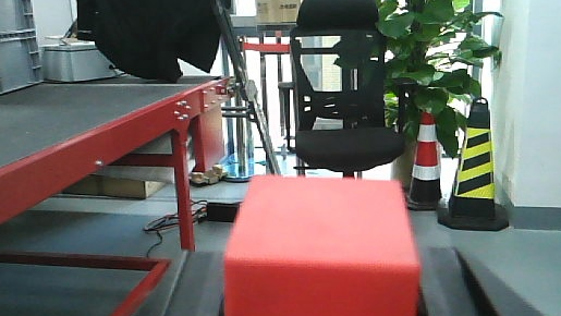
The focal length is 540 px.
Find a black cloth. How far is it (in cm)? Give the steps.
Pixel: (145, 20)
Edges: (80, 28), (218, 24)
Size in the image = sqrt((218 - 80)^2 + (28 - 24)^2) = 138 px
True size ≈ 58.7 cm
Depth = focal length * true size / size in the image = 540 * 58.7 / 138 = 229.7 cm
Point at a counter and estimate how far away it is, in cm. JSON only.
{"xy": [74, 156], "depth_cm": 131.5}
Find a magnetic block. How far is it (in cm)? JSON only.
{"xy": [322, 299], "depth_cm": 8.7}
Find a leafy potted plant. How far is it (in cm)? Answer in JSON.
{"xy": [433, 15], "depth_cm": 276.4}
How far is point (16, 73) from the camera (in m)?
2.11
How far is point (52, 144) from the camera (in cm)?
129.5
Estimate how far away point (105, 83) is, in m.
2.27
